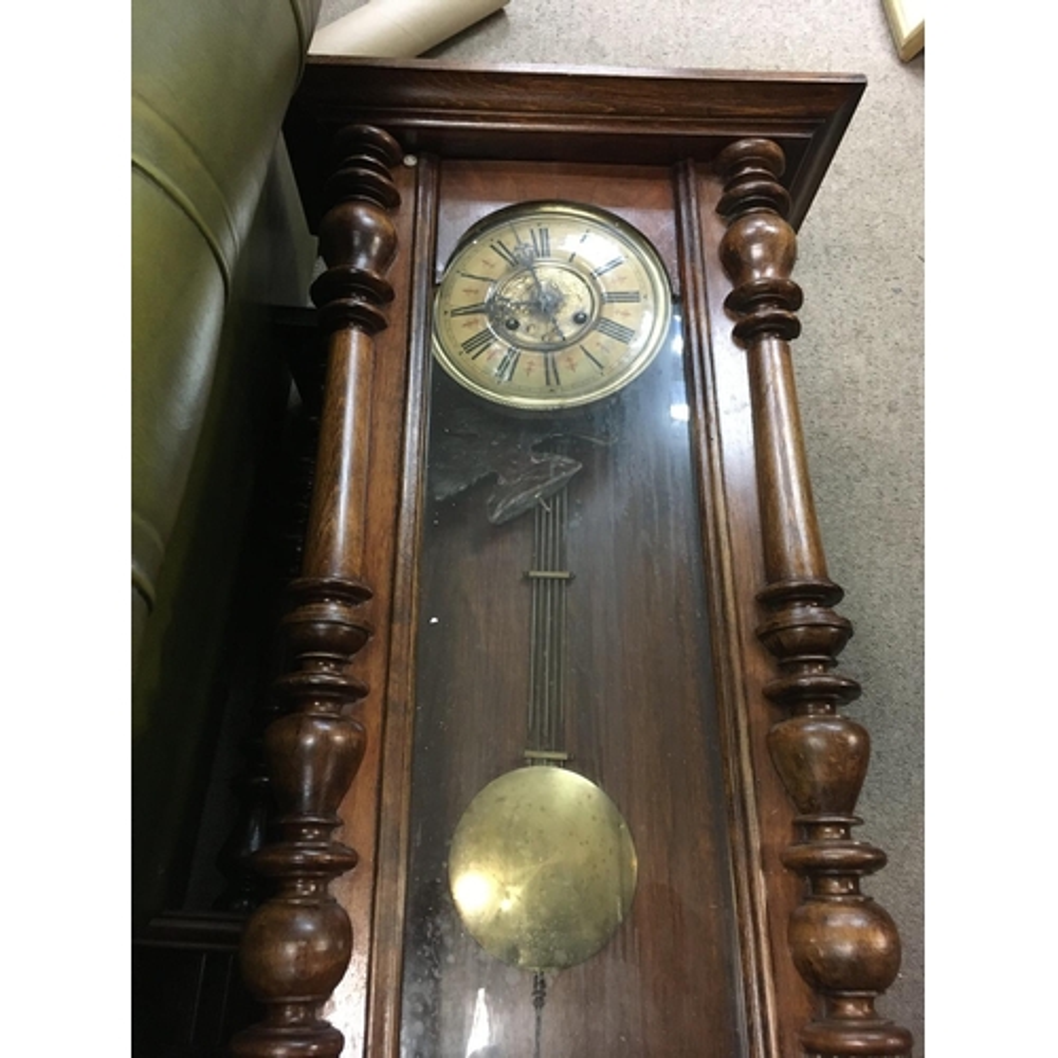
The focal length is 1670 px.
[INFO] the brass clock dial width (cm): 17.2
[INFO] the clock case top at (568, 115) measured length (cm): 41.3
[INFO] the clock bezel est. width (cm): 18.0
